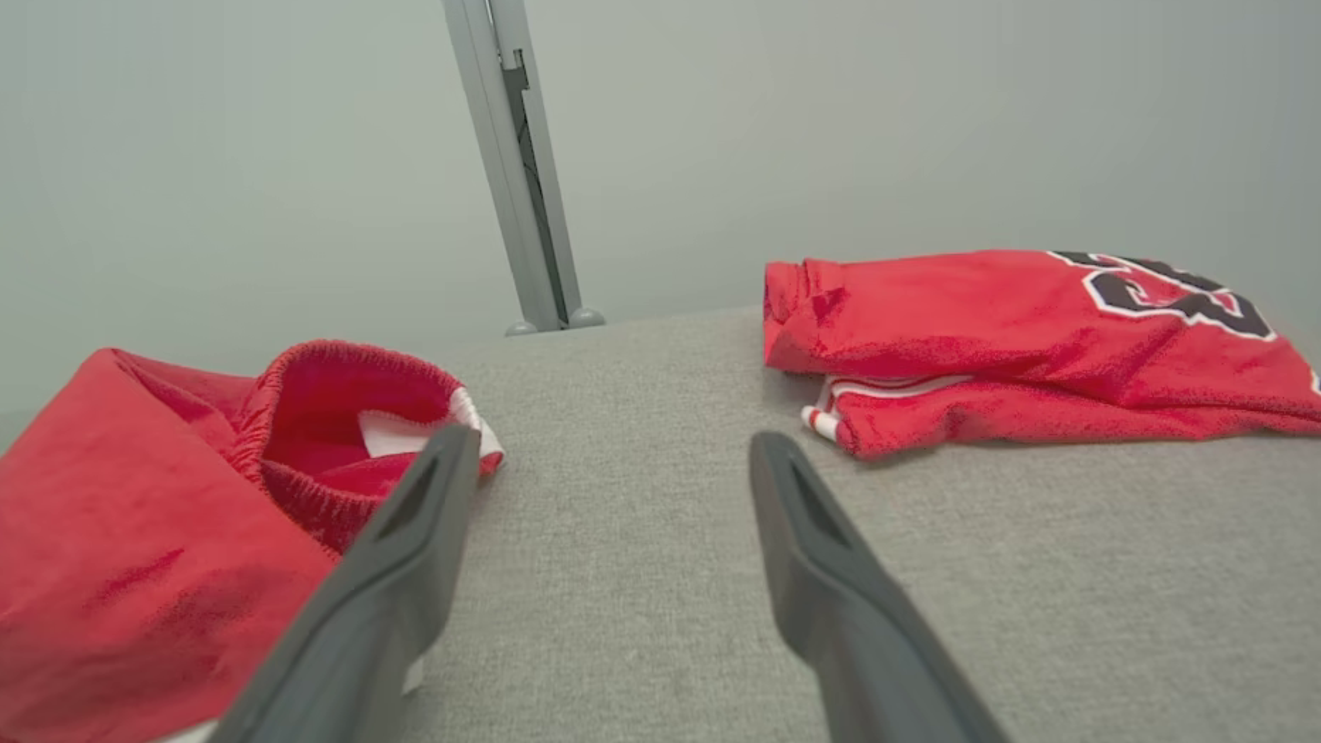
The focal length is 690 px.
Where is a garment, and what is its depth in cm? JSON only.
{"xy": [995, 343], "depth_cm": 27.4}
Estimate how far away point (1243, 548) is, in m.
0.211
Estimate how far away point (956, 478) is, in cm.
25.6
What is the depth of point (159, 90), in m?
0.632
